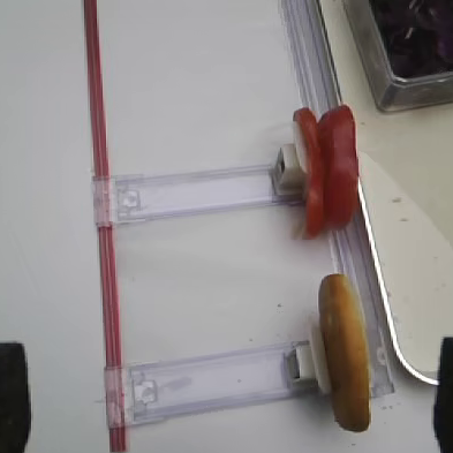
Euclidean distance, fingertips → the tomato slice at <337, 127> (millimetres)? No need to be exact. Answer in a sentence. The tomato slice at <337, 127> sits 276 millimeters from the gripper's fingertips.
